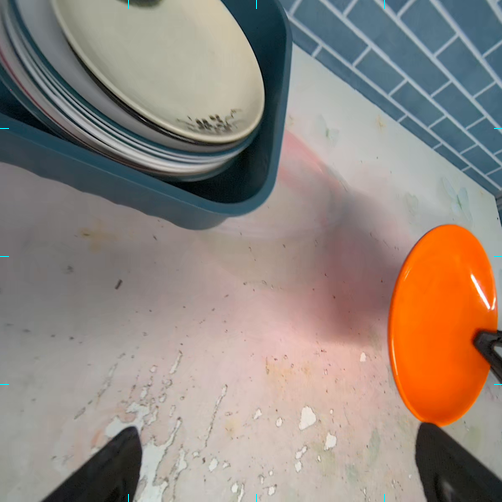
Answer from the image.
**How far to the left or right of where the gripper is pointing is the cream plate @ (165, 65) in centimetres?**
left 8.6

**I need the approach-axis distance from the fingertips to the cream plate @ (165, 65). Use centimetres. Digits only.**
21.1

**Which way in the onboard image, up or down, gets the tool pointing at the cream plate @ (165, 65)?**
up

